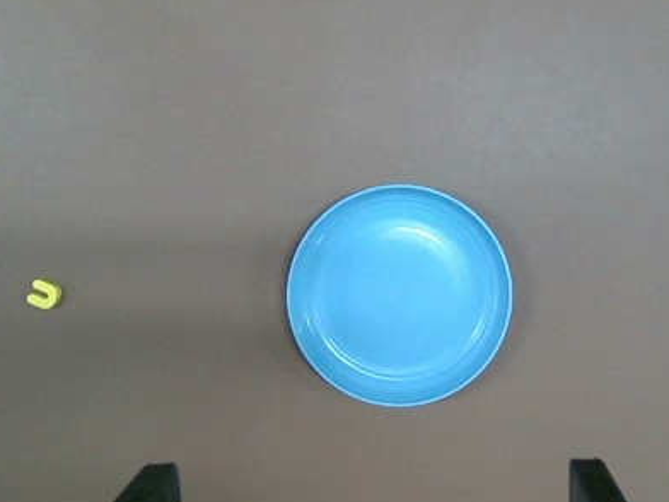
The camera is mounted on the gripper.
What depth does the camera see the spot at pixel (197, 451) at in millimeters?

640 mm

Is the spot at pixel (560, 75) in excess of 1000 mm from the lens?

no

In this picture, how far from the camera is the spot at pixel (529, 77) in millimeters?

565 mm

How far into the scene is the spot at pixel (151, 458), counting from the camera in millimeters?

646 mm

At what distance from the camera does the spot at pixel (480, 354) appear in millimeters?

582 mm

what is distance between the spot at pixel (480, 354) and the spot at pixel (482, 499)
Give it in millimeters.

147 mm

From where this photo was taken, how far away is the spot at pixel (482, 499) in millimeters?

616 mm

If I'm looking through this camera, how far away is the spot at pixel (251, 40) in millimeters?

588 mm

